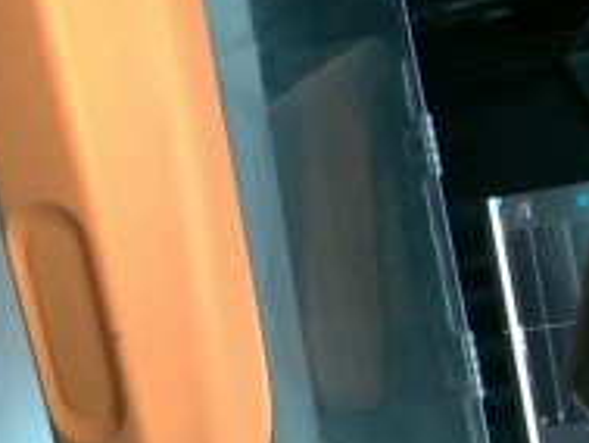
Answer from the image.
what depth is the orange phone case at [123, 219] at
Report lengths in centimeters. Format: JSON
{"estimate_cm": 6.1}
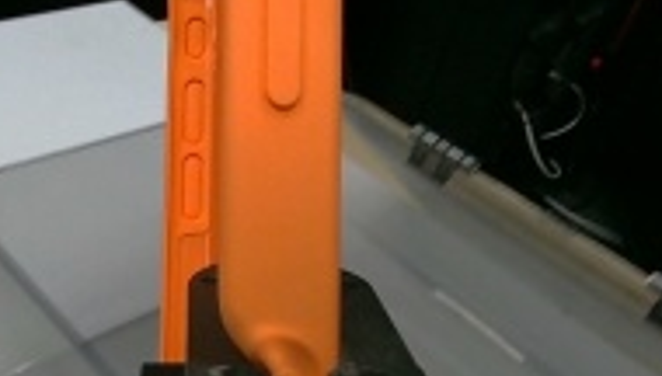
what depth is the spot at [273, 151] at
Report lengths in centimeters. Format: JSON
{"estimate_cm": 7.8}
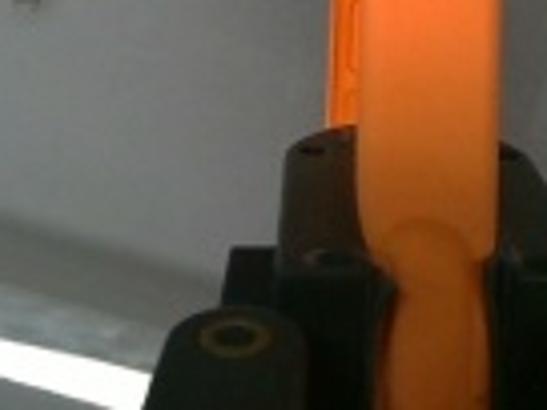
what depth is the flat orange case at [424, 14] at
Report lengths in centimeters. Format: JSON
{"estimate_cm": 7.4}
